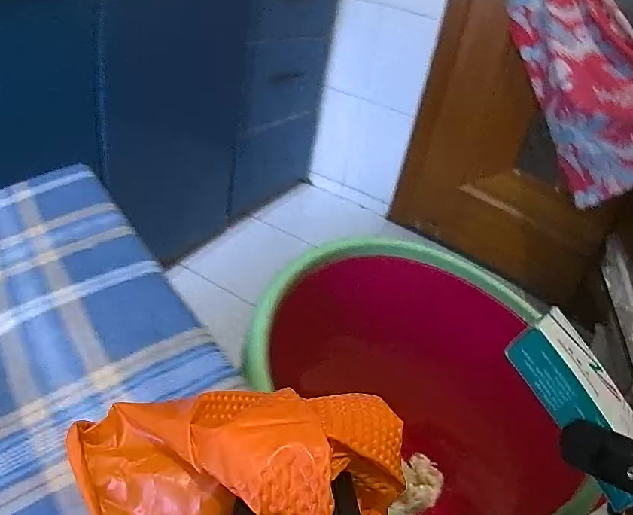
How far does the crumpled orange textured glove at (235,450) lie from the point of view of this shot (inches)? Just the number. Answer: 3.9
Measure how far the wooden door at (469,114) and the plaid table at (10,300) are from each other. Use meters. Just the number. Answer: 1.150
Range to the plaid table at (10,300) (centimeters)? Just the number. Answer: 23.1
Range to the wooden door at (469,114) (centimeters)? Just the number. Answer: 114.1
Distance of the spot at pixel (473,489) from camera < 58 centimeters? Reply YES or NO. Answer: YES
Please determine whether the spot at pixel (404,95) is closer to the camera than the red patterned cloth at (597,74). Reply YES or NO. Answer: NO
